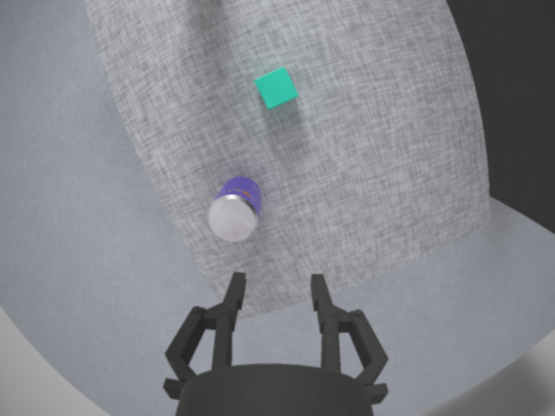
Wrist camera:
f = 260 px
- Tell me how far it is between the block at (x=276, y=87) and pixel (x=98, y=319). I need it in inches.
- 98.7 in
- Tell me how far it is between the can at (x=236, y=210) and pixel (x=53, y=231). I need it in inches.
- 81.4 in
- Tell me how far it is between pixel (x=434, y=63) and pixel (x=388, y=377). I need it in inches.
- 110.7 in
- Tell me how far it is between pixel (x=359, y=133) and pixel (x=63, y=256). I need it in inches.
- 89.6 in
- How far does the can at (x=236, y=210) lie from the point of view of this shot? I need it in inches.
- 13.8 in
- the camera and pixel (x=359, y=133) more than 40 in apart? Write 1 for yes and 0 for no.
- 0
- distance camera the block at (x=276, y=87)
I need it in inches.
- 13.7 in
- Check which of pixel (x=63, y=256) and pixel (x=388, y=377) is farther from the camera.
- Pixel (x=388, y=377)
